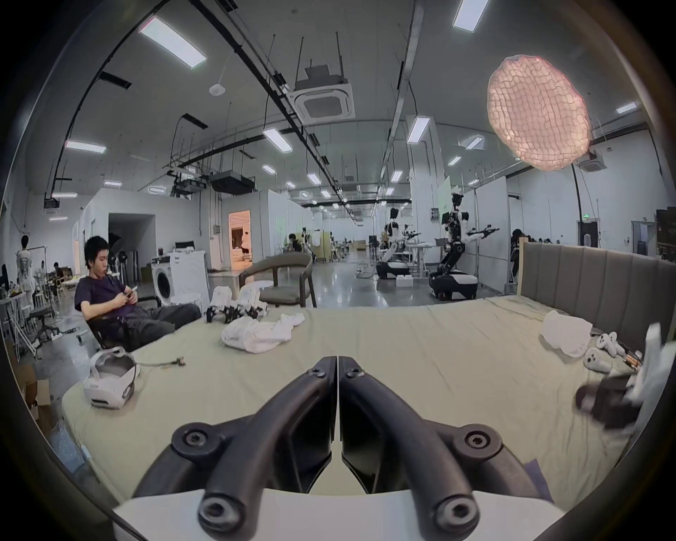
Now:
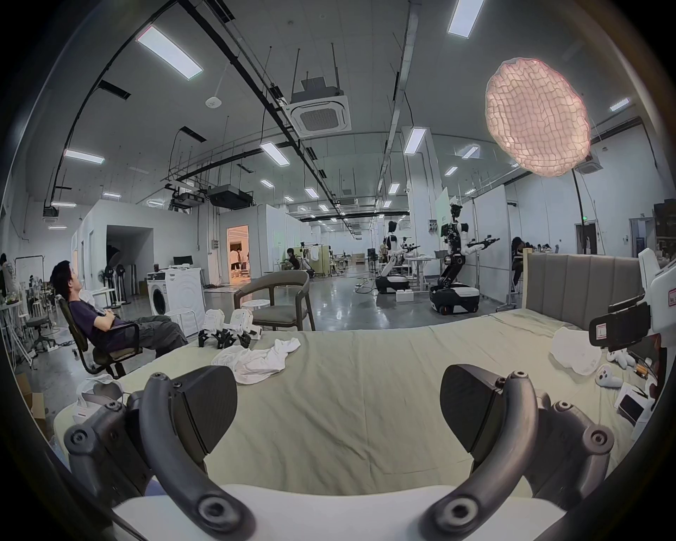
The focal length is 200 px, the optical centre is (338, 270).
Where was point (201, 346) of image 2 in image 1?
[209, 321]
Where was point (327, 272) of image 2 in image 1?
[328, 257]
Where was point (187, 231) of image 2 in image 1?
[188, 217]
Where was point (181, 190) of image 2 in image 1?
[182, 177]
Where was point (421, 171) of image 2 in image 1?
[425, 160]
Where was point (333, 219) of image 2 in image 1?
[335, 205]
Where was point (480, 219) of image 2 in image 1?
[481, 210]
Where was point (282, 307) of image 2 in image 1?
[285, 288]
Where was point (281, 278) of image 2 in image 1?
[285, 260]
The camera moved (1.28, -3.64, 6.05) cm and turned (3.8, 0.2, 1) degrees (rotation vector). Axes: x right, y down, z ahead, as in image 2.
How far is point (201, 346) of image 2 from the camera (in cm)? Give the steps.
In image 1: (209, 321)
Lens distortion: too large to triangulate
Depth by eye ≈ 82.2 cm
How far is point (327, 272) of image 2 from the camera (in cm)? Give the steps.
In image 1: (328, 257)
Lens distortion: small
With the camera's turn undone = (328, 257) rotated by (-3.8, -0.2, -1) degrees = (327, 270)
Disparity in y = 270 - 272 = -2 px, too small to triangulate
Depth by eye ≈ 746.2 cm
